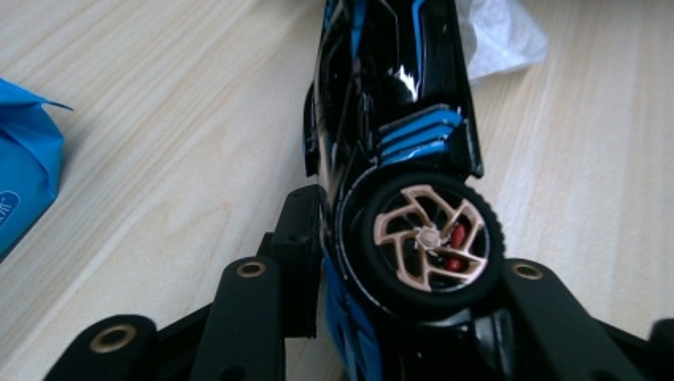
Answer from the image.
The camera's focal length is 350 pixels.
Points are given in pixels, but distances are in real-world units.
I'm wondering how far the point at column 23, row 83 is from the point at column 320, row 264. 17 centimetres
Q: distance between the point at column 501, row 350 and the point at column 565, row 240? 8 centimetres
Estimate how far the point at column 404, row 27 lies from the point at column 46, row 313 in the physical scene. 14 centimetres
If I'm looking through this camera, how far away is the point at column 320, row 264? 8 centimetres
Tell me the distance between the camera and the point at column 46, row 313. 11 centimetres
In terms of distance to the camera, which is greater: the point at column 565, row 240 or the point at column 501, row 350? The point at column 565, row 240
Estimate the distance from the camera to the point at column 374, row 296. 7 centimetres
